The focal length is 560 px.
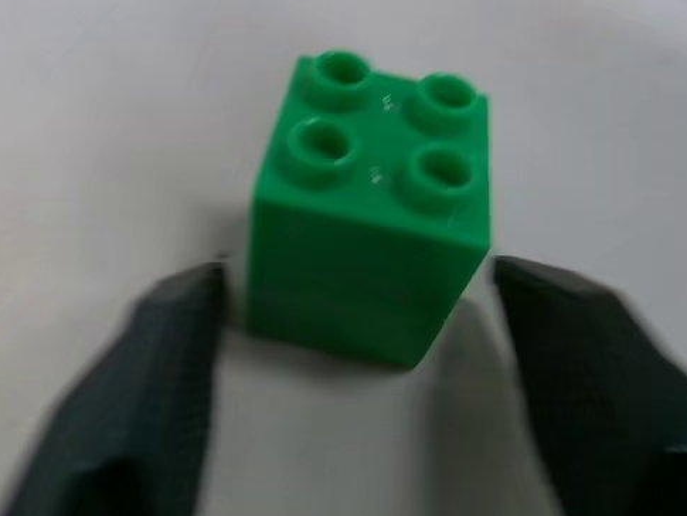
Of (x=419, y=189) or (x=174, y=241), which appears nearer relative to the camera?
(x=419, y=189)

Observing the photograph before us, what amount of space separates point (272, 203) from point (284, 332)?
0.03m

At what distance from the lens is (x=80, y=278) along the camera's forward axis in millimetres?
101

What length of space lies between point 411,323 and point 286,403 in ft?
0.08

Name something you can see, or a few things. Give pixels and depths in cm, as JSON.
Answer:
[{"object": "green cube", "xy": [368, 241], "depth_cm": 7.9}]

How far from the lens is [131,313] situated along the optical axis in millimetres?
80

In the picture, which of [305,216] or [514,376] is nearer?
[305,216]

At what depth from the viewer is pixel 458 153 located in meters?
0.08

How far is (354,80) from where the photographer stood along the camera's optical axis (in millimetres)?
93

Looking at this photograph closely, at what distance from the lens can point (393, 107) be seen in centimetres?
8.9

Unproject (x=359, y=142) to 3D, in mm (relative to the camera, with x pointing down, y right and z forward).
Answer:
(-17, 2, 80)

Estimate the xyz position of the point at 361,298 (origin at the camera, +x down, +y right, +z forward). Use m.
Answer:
(0.006, 0.003, 0.087)

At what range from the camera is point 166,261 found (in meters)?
0.10

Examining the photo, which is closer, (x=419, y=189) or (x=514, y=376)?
(x=419, y=189)

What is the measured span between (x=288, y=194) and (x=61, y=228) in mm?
57

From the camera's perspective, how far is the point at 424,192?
75 millimetres

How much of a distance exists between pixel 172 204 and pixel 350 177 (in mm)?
49

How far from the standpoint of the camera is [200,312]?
83mm
